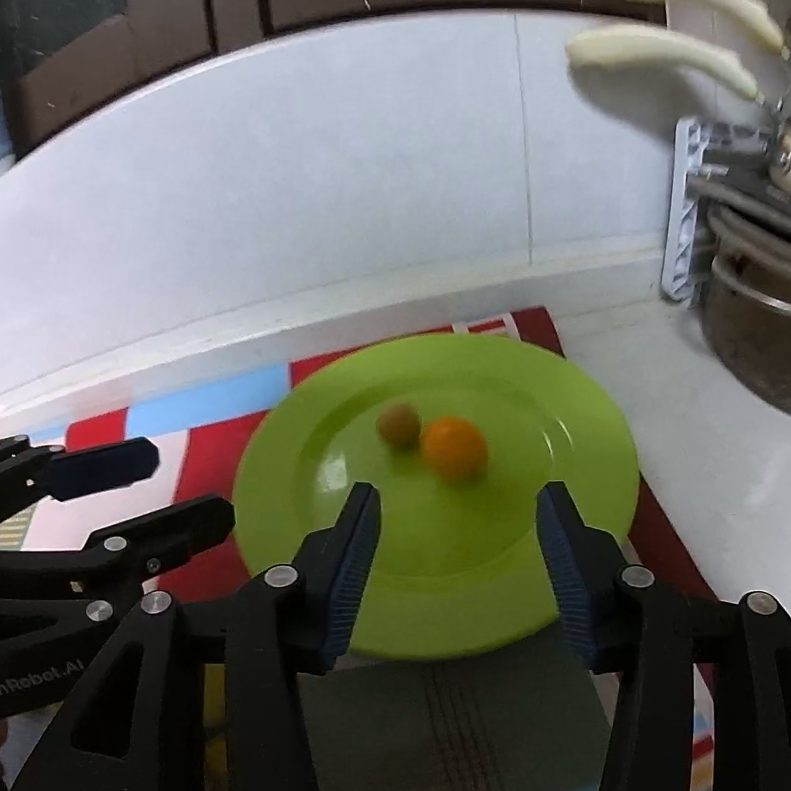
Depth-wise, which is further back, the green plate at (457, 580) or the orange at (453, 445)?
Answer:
The orange
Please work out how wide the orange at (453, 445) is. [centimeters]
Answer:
3.5 centimeters
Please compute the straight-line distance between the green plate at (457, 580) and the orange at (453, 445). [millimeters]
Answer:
69 millimeters
